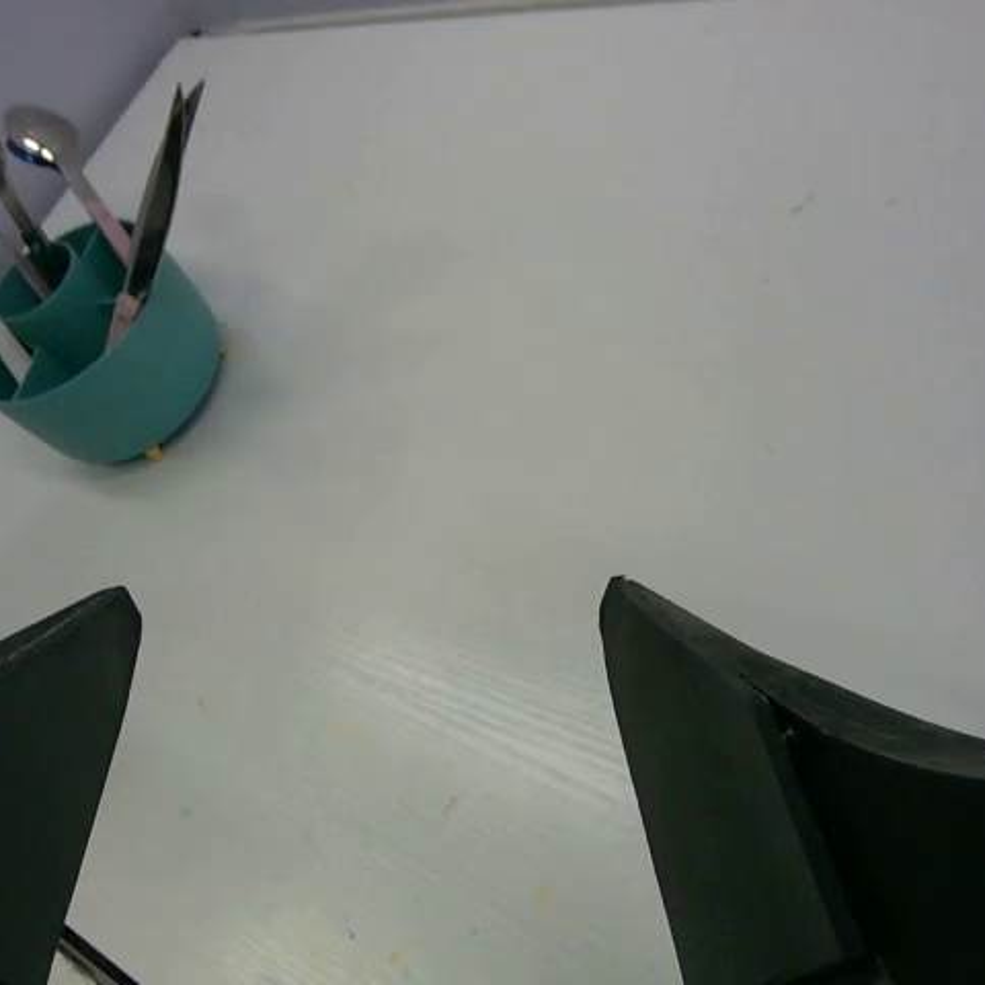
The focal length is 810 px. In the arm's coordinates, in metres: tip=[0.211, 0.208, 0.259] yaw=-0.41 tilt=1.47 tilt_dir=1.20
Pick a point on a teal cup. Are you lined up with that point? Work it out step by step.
Teal cup: pixel (115, 360)
Where the gripper would land if lowered straight down: (604, 842)
Offset right in the picture ≈ -0.224 m
Offset up in the picture ≈ 0.261 m
Picture right, in the arm's axes = (cos(yaw), sin(yaw)) = (cos(-0.41), sin(-0.41)) = (0.917, -0.399)
Picture up, in the arm's axes = (-sin(yaw), cos(yaw)) = (0.399, 0.917)
Move = offset right * picture right + offset up * picture up = -0.224 * (0.917, -0.399) + 0.261 * (0.399, 0.917) = (-0.101, 0.329) m
Goal = tip + move = (0.211, 0.208) + (-0.101, 0.329) = (0.110, 0.537) m
Length of the move = sqrt((-0.101)^2 + 0.329^2) = 0.344 m
Lined up (within 0.02 m)? 0.344 >= 0.02, so no
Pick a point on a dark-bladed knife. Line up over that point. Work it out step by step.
Dark-bladed knife: pixel (156, 206)
Where the gripper would land if lowered straight down: (604, 842)
Offset right in the picture ≈ -0.166 m
Offset up in the picture ≈ 0.306 m
Picture right, in the arm's axes = (cos(yaw), sin(yaw)) = (cos(-0.41), sin(-0.41)) = (0.917, -0.399)
Picture up, in the arm's axes = (-sin(yaw), cos(yaw)) = (0.399, 0.917)
Move = offset right * picture right + offset up * picture up = -0.166 * (0.917, -0.399) + 0.306 * (0.399, 0.917) = (-0.030, 0.347) m
Goal = tip + move = (0.211, 0.208) + (-0.030, 0.347) = (0.181, 0.555) m
Length of the move = sqrt((-0.030)^2 + 0.347^2) = 0.348 m
Lined up already (within 0.02 m)? 0.348 >= 0.02, so no
